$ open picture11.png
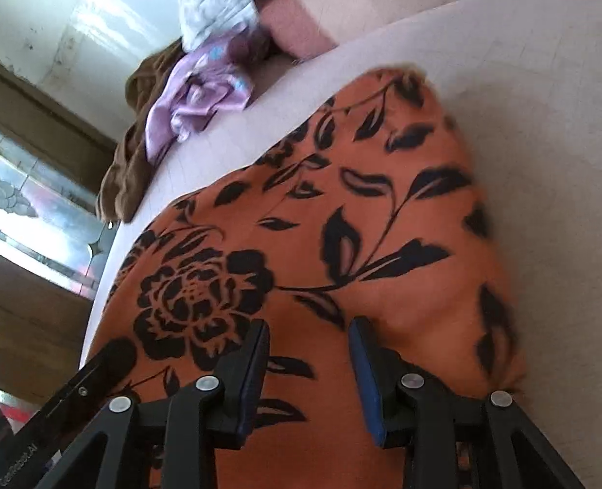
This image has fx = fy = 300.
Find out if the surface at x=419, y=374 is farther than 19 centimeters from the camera no
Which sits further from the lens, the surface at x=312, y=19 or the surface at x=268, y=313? the surface at x=312, y=19
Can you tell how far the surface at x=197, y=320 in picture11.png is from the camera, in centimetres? 14.5 centimeters
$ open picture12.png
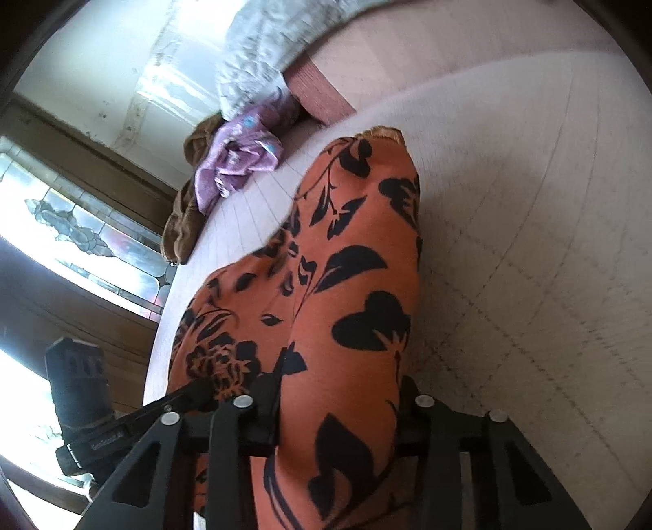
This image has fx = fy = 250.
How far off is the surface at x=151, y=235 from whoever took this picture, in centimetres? 84.9 centimeters
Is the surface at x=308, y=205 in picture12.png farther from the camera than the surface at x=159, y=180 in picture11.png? no
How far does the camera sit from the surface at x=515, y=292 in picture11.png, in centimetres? 12.5 centimeters
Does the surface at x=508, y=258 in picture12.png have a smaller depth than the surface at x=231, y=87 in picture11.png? yes
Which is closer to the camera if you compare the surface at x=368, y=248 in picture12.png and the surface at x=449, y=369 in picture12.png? the surface at x=368, y=248 in picture12.png
